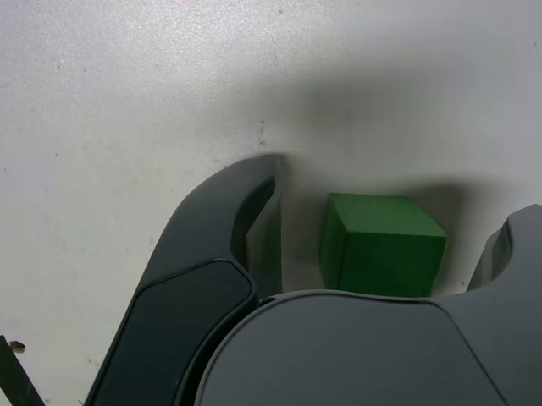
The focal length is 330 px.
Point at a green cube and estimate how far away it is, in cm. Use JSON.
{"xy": [383, 245], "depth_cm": 12.1}
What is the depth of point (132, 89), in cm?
13.7
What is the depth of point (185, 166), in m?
0.150
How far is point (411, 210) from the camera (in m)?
0.141
